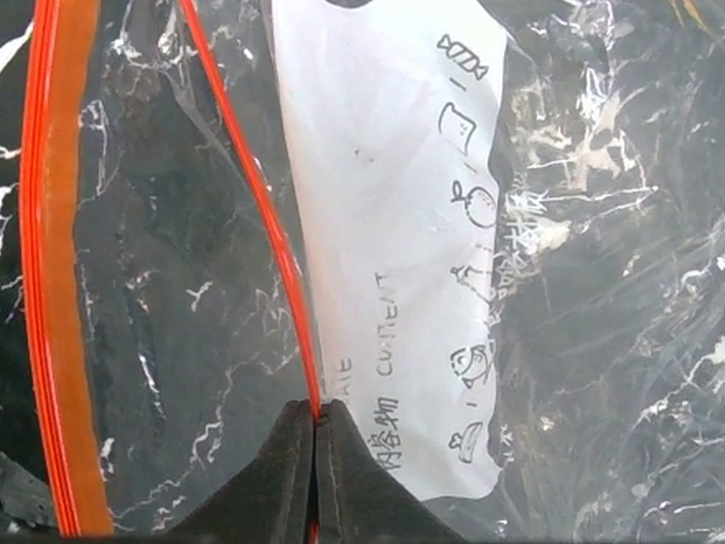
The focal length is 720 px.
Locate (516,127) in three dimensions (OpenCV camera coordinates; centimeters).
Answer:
(5.7, -5.4, 27.6)

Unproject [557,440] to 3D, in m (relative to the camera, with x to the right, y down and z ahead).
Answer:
(0.085, 0.074, 0.311)

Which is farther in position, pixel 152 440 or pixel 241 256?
pixel 152 440

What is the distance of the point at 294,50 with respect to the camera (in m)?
0.138

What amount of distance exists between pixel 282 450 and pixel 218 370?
22.3 centimetres

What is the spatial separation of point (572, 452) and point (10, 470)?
0.904 feet

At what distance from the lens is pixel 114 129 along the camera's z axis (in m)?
0.307

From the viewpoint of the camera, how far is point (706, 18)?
0.270 metres

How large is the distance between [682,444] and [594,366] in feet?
0.171

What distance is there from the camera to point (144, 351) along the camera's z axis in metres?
0.326

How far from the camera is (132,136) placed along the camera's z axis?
0.307 m

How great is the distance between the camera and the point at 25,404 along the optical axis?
1.110ft

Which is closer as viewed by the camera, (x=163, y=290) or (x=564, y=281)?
(x=564, y=281)

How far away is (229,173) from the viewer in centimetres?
30.7

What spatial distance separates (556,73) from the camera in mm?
272

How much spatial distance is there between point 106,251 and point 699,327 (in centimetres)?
25.6

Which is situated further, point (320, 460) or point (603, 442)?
point (603, 442)

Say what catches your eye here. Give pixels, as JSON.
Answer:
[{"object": "clear zip-top bag", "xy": [648, 218]}, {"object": "wide orange-red zipper strip", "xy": [53, 251]}, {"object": "white label", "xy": [399, 200]}]
